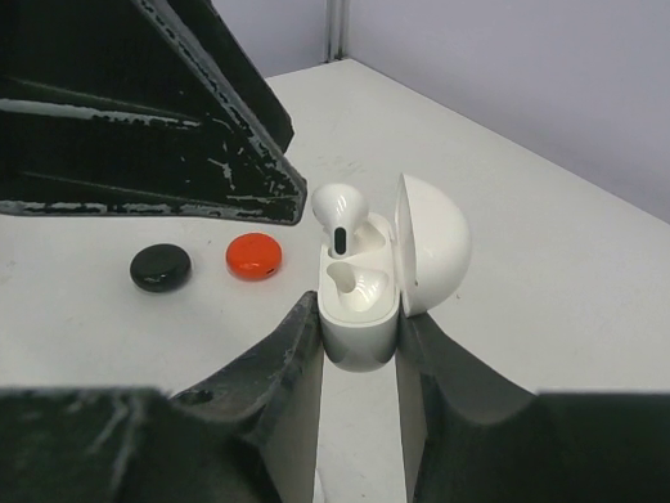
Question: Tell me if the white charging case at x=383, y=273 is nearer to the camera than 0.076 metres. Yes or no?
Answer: no

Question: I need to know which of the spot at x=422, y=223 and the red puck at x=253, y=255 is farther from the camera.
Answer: The red puck at x=253, y=255 is further away.

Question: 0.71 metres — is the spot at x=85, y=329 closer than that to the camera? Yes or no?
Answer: yes

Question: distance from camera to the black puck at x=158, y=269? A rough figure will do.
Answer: Approximately 0.42 metres.

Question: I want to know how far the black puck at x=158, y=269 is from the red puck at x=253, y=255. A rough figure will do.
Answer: 0.08 metres or so.

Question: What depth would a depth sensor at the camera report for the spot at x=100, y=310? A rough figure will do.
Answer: 0.41 metres from the camera.

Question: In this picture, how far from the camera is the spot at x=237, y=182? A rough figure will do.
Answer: Depth: 0.13 metres.

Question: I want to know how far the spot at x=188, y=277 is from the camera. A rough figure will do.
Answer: About 0.44 metres.

